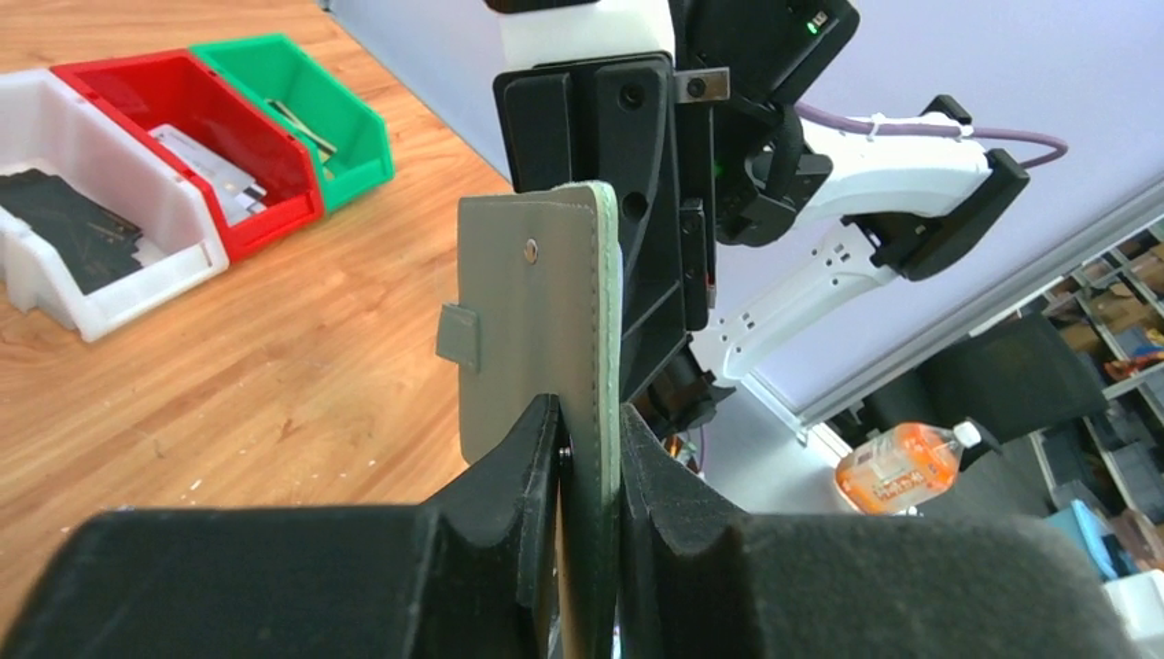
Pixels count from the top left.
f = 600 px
Set the gripper width for the orange bottle: how wide is it? Round it.
0.11 meters

Check the length of the orange bottle. Round it.
0.21 meters

closer to camera: the white bin @ x=62, y=137 or the orange bottle?
the white bin

